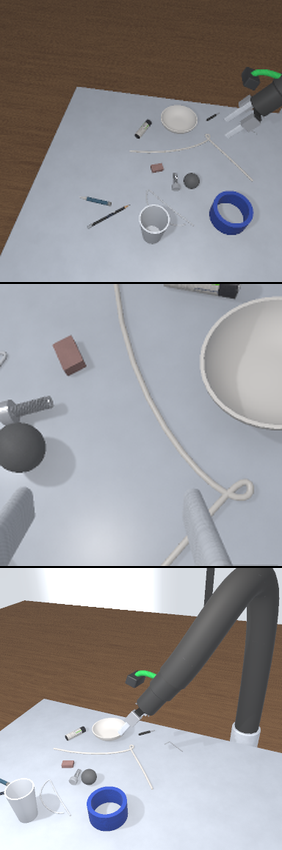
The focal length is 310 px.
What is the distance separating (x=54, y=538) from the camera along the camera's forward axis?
0.823 feet

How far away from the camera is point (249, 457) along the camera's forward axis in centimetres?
25.1

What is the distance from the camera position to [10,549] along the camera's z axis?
0.321ft

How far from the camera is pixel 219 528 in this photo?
235 mm

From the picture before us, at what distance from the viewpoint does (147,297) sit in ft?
1.068

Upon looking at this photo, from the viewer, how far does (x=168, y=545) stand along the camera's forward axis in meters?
0.236

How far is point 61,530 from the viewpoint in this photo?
252 mm

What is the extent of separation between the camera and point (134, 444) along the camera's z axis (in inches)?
10.65
